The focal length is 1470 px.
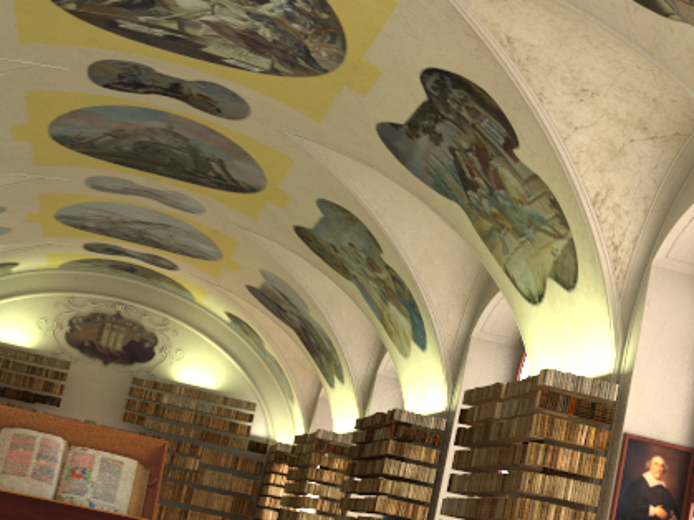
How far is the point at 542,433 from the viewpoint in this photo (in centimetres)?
1578

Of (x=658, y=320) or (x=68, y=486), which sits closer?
(x=68, y=486)

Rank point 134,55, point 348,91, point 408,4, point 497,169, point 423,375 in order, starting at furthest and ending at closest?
point 423,375 → point 134,55 → point 348,91 → point 497,169 → point 408,4

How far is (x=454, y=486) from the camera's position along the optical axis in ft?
61.5

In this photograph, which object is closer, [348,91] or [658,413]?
[658,413]

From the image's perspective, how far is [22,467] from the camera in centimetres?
966

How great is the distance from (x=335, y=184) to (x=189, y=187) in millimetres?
5673

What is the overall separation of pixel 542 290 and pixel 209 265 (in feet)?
57.5

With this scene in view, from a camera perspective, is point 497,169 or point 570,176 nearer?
point 570,176

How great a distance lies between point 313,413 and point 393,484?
16.1 metres

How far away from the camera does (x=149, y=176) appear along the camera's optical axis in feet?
91.8

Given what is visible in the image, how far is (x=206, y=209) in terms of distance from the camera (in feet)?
96.4

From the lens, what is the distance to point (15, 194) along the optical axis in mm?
30287

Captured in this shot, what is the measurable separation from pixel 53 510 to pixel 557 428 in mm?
7532

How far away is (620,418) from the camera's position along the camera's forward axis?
52.8ft

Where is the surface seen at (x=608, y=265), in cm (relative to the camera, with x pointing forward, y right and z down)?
(1635, 294, 7)

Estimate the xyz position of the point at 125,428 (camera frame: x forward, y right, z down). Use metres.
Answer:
(40.31, -5.97, 4.54)

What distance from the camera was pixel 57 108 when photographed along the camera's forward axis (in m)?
23.7

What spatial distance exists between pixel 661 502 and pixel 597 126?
13.6 ft

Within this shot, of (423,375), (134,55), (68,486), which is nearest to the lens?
(68,486)

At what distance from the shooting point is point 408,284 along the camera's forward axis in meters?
24.2

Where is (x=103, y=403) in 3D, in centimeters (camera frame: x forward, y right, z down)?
(4032, -655, 387)

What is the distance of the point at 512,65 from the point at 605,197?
1.95m
